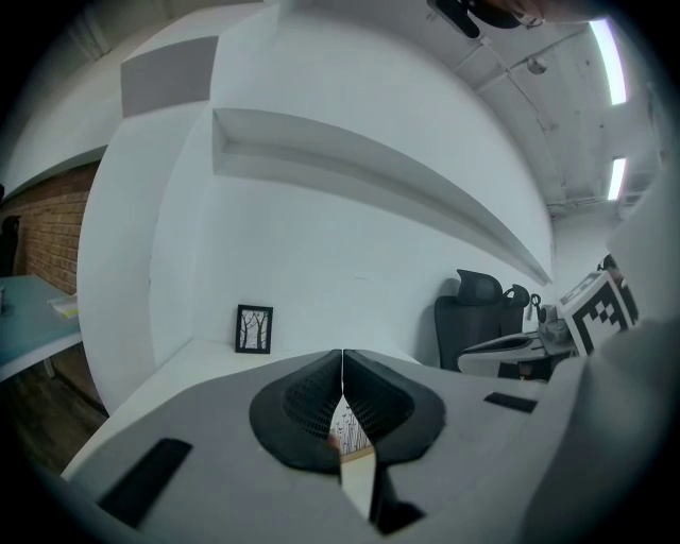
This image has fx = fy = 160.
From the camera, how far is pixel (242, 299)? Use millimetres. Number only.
463

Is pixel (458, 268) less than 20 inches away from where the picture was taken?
no

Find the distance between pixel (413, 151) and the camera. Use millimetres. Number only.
452

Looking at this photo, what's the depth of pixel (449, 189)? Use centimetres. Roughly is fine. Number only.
57

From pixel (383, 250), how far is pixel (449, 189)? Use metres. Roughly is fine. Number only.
0.41

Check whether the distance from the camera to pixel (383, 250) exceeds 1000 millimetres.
no

